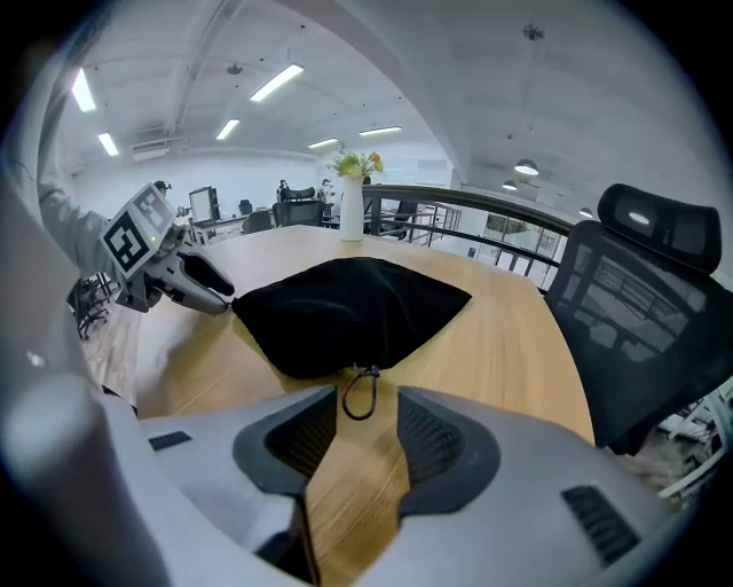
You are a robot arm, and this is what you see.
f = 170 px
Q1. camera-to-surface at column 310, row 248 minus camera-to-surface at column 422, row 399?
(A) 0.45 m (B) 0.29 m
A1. (A)

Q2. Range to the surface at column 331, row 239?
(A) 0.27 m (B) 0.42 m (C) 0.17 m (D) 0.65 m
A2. (D)

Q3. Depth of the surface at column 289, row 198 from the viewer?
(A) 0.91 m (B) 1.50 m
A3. (B)

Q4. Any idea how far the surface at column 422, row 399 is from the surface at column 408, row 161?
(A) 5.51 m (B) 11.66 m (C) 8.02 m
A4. (A)

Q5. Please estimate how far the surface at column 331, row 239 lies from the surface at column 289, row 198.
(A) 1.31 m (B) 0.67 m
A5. (A)

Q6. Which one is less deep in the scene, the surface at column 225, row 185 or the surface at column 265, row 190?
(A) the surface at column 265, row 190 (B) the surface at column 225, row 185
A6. (B)

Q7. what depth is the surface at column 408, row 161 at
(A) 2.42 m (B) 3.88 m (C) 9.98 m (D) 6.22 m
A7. (B)

